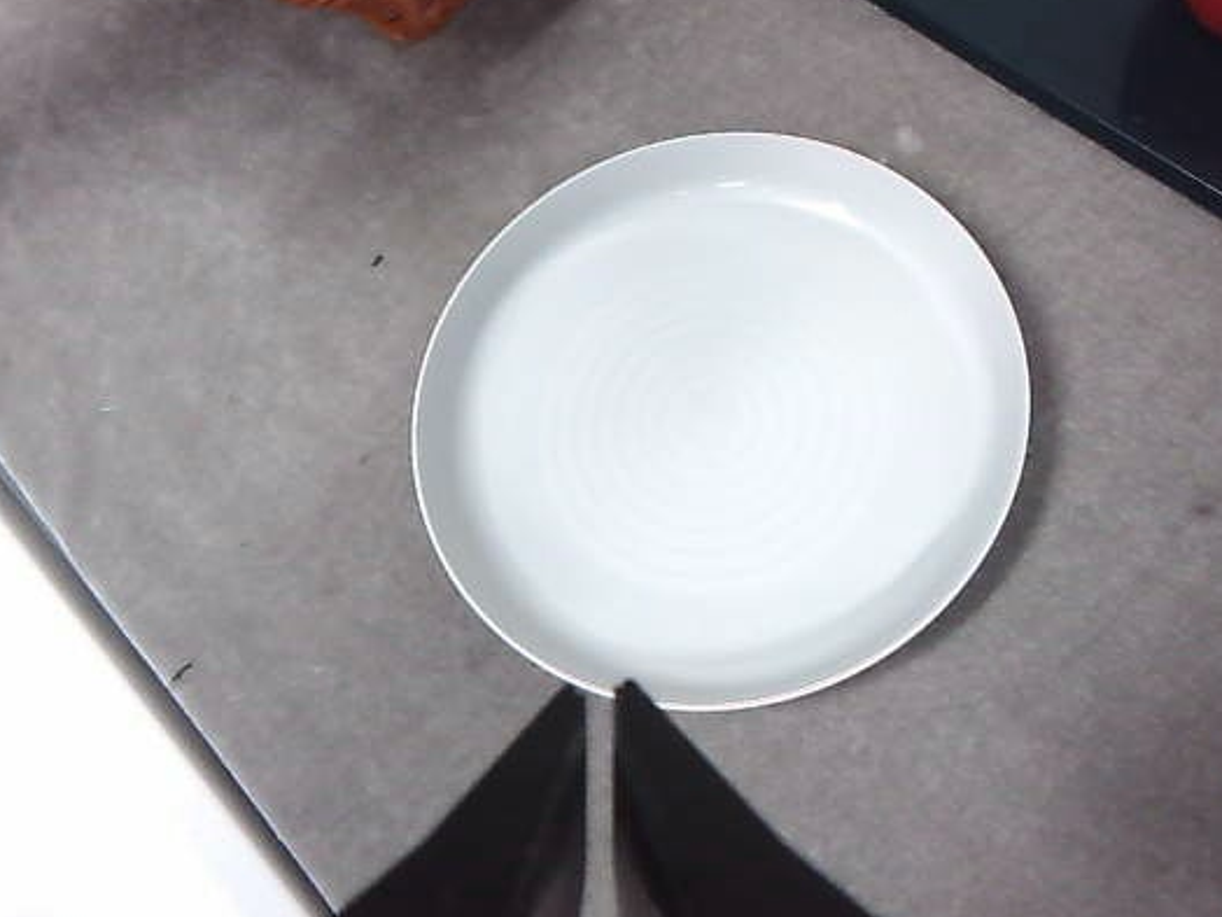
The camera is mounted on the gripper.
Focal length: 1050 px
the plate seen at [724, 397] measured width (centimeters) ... 18
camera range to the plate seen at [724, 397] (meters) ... 0.33
